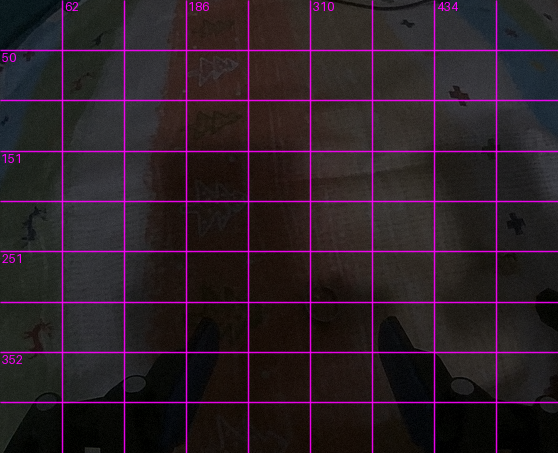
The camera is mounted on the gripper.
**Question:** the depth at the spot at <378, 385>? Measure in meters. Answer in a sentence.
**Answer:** It's roughly 0.141 metres from the lens.

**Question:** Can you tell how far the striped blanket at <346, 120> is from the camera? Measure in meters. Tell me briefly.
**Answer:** Close to 0.203 metres.

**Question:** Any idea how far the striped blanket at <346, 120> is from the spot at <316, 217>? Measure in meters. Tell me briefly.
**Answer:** Looks like 0.074 metres.

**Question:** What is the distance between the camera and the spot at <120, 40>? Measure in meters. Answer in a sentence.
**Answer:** Its depth is about 0.272 metres.

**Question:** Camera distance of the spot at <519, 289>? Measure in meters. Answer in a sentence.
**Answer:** That's 0.152 metres.

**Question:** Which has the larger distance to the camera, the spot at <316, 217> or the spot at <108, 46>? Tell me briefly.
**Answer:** Farther: the spot at <108, 46>

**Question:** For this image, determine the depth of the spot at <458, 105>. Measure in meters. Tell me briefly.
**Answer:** Close to 0.203 metres.

